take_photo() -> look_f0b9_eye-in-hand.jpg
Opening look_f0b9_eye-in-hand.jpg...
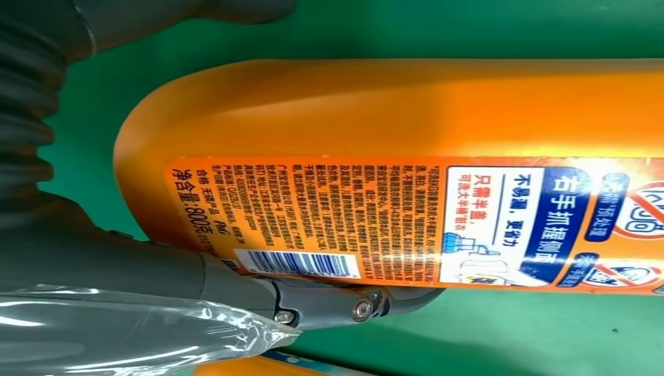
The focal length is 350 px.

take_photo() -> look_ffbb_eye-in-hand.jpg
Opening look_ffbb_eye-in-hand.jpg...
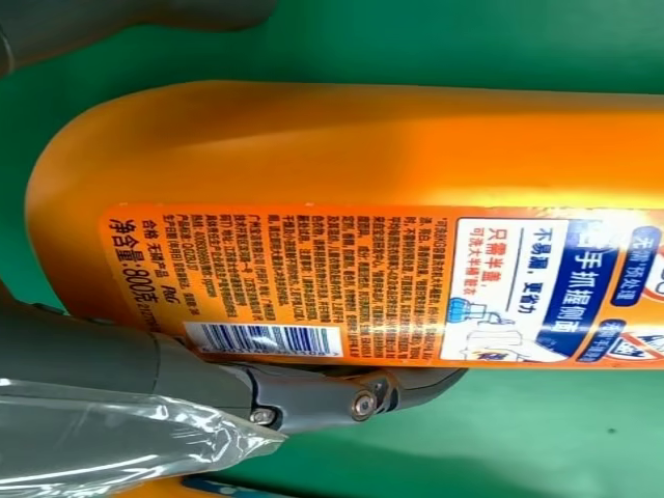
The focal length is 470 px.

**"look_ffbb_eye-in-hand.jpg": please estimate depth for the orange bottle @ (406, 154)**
9.3cm

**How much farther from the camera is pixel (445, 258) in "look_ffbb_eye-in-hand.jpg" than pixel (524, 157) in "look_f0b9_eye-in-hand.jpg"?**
2.1cm

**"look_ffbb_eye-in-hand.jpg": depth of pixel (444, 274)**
10.2cm

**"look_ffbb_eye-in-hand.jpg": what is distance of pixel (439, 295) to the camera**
10.5cm

